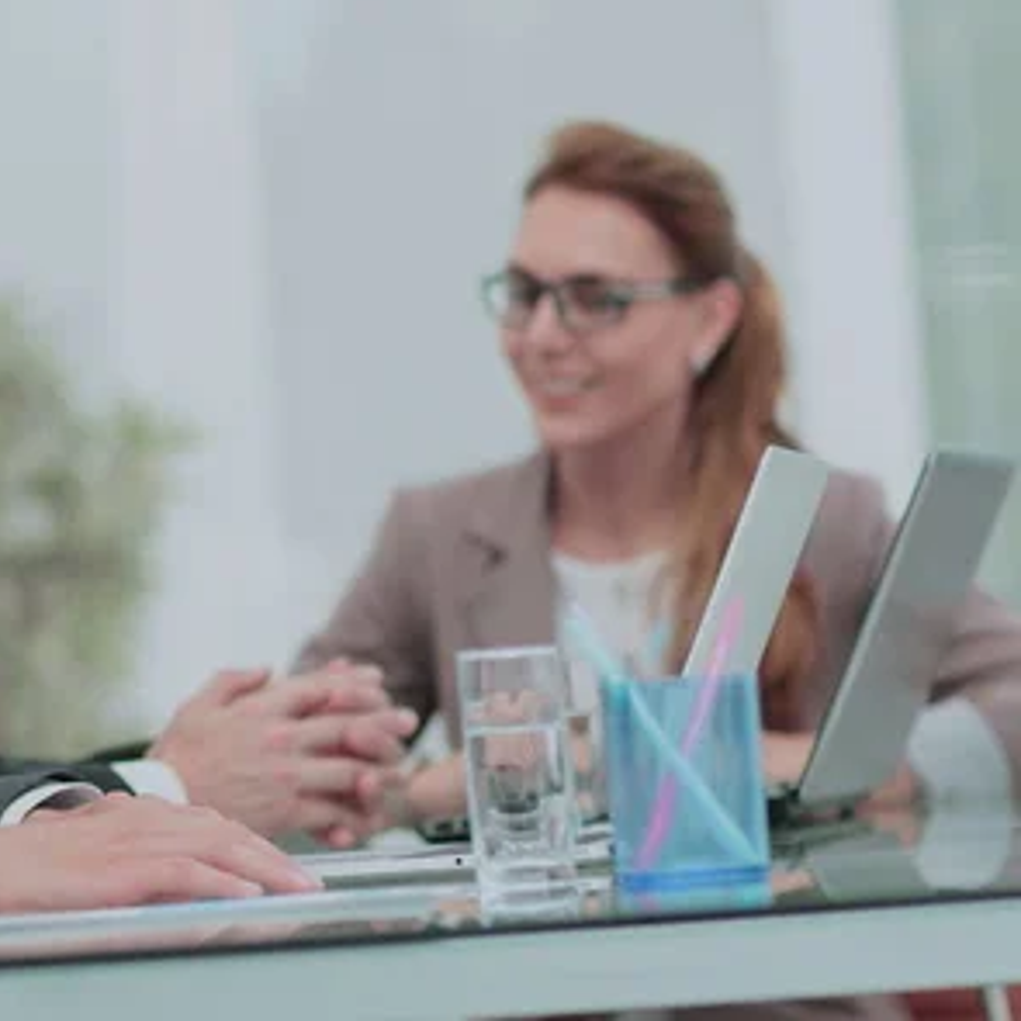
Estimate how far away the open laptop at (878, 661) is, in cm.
351.9
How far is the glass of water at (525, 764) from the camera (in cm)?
299.4
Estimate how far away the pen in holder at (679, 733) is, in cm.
292.0
